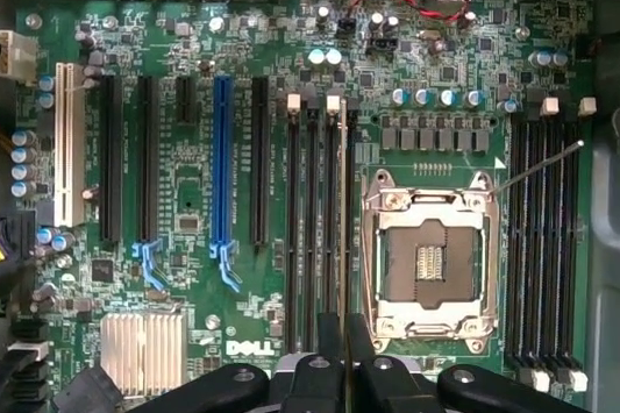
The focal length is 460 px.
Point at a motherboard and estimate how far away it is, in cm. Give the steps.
Location: (236, 172)
Opposite edges: (14, 187), (589, 193)
Apparent size = √((589 − 14)² + (193 − 187)²) = 575 px
Real size ≈ 32.0 cm
Distance = focal length × real size ÷ apparent size = 460 × 32.0 ÷ 575 = 25.6 cm
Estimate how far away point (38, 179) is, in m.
0.253
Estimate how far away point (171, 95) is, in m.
0.255
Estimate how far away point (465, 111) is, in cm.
25.8
